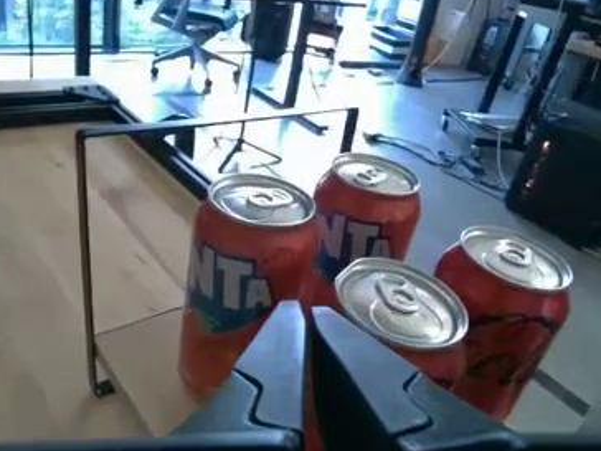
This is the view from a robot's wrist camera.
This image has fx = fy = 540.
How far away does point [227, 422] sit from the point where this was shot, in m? 0.059 meters from the camera.
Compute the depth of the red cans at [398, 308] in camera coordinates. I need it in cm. The camera is 21.0 centimeters from the red cans at [398, 308].
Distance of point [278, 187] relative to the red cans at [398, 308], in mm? My estimate is 103 millimeters.
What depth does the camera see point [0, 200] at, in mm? That's 517 millimeters.
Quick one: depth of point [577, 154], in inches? About 107.8 inches.
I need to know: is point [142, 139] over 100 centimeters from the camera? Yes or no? no
